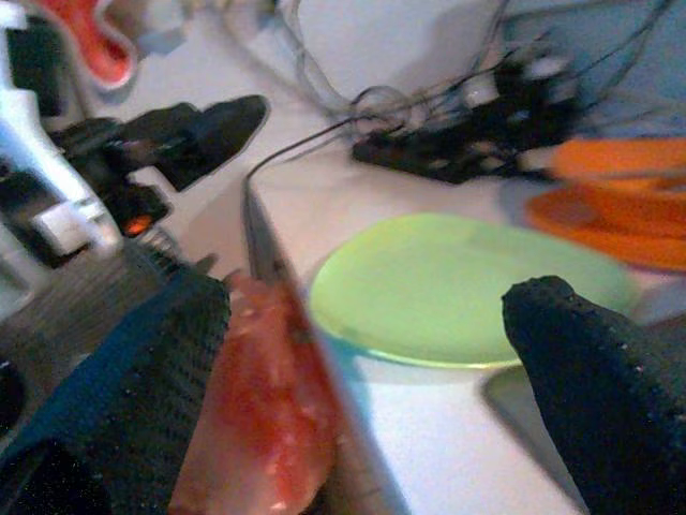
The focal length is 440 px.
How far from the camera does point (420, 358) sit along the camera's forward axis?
0.273 meters

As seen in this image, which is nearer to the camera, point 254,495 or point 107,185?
point 107,185

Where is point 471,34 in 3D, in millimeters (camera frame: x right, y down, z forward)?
(244, -401, 783)

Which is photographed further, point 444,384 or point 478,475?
point 444,384

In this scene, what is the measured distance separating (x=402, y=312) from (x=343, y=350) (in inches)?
2.24

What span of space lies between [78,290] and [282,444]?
25.3 cm

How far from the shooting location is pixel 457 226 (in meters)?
0.429

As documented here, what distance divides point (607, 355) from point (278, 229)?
0.478 meters

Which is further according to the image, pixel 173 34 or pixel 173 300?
pixel 173 34

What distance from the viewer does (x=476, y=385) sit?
0.836 feet

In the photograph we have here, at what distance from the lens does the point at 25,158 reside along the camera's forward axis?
18.0 centimetres

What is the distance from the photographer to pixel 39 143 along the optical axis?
178 millimetres

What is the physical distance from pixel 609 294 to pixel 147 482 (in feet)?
1.045

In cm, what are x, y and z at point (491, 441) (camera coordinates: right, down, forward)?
(8.0, 9.9, 22.1)

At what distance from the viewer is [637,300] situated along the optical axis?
303mm

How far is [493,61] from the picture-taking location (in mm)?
793

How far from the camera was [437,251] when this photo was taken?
409mm
